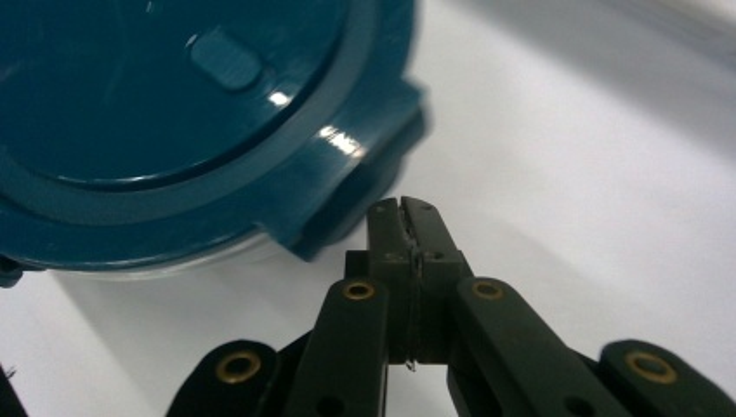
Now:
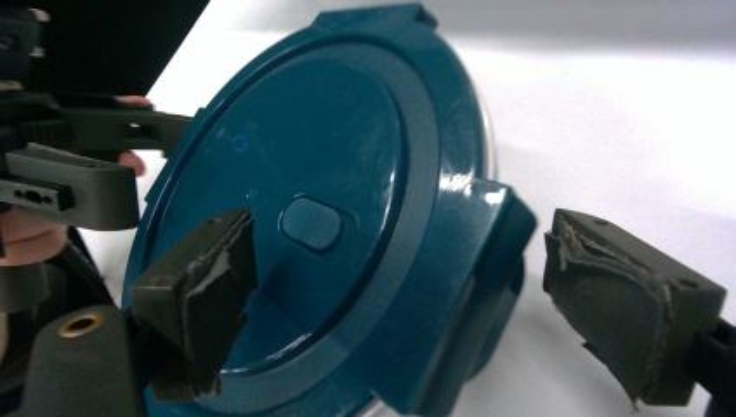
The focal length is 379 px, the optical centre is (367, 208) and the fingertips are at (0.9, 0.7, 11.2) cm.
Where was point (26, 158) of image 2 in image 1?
out of view
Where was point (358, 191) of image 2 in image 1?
[285, 48]
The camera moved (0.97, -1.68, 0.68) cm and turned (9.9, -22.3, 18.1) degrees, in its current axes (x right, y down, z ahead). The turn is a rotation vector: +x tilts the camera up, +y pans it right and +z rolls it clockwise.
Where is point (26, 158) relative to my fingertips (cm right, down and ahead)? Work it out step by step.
In image 1: out of view, so can't triangulate
Depth ≈ 12.1 cm
Right of the camera = (x − centre x) × depth / focal length = (26 − 367) × 12.1 / 379 = -10.9 cm
Down from the camera = (y − centre y) × depth / focal length = (158 − 208) × 12.1 / 379 = -1.6 cm
Offset = (right, down, depth) − fingertips = (-10.9, -1.6, 12.1) − (0.9, 0.7, 11.2) = (-11.8, -2.3, 0.9) cm
Between the fingers? no
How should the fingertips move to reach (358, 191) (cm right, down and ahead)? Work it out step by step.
In image 1: (285, 48)
Lens distortion: small
Without the rotation = (285, 48) rotated by (-9.9, 22.3, -18.1) degrees = (400, 131)
Disparity in y = 131 − 191 = -60 px
Pixels from centre = 131 − 208 = -77 px
Depth = (focal length × move down − pixels from centre × move ahead) / disparity = (379 × (-1.68) − (-77) × 0.68) / (-60) = (-636.72 − (-52.36)) / (-60) = -584.36 / (-60) = 9.7 cm
Right of the camera = (x − centre x) × depth / focal length = (358 − 367) × 9.7 / 379 = -0.2 cm
Down from the camera = (y − centre y) × depth / focal length = (191 − 208) × 9.7 / 379 = -0.4 cm
Offset = (right, down, depth) − fingertips = (-0.2, -0.4, 9.7) − (0.9, 0.7, 11.2) = (-1.1, -1.1, -1.5) cm
Between the fingers? maybe
